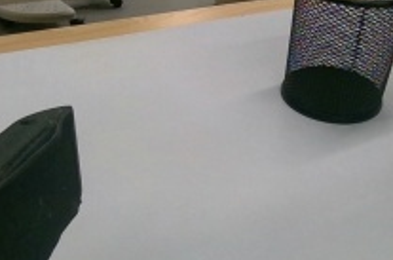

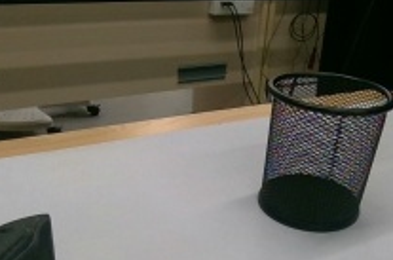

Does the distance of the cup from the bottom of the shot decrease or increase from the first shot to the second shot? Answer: decrease
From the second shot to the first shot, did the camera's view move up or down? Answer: down
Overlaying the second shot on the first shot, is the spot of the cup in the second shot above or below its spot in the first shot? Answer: below
